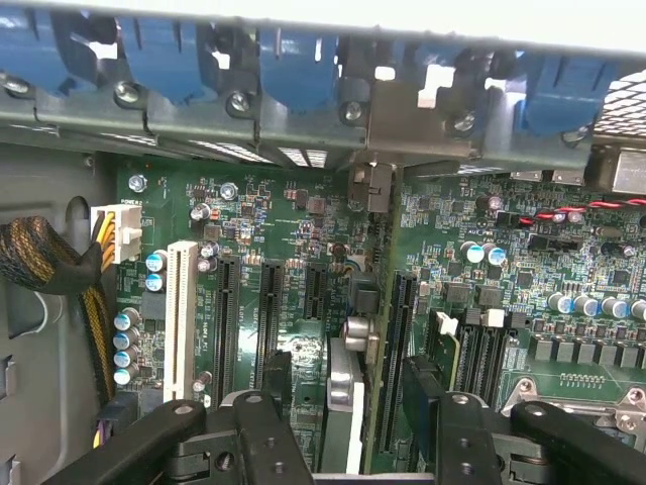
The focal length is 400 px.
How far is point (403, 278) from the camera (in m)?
0.18
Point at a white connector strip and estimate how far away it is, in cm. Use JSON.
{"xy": [183, 252], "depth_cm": 17.3}
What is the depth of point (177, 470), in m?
0.09
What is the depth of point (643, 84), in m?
0.09
